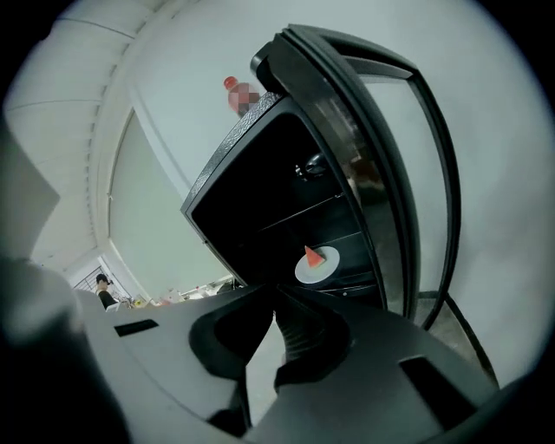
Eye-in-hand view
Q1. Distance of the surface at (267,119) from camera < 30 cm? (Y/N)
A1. Y

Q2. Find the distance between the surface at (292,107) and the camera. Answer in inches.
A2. 4.5 in

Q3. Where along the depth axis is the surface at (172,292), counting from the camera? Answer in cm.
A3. 161.3 cm

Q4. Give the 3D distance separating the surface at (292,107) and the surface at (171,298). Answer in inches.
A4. 100.6 in

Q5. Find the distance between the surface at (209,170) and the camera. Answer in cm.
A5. 21.1 cm

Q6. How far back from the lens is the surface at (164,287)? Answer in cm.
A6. 169.3 cm

